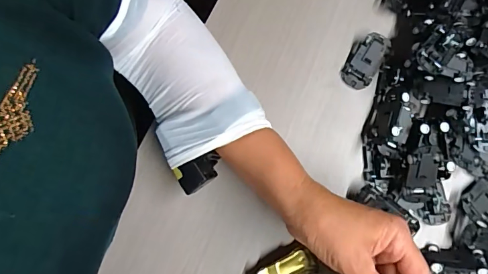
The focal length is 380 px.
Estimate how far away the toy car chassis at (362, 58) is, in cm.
42.9
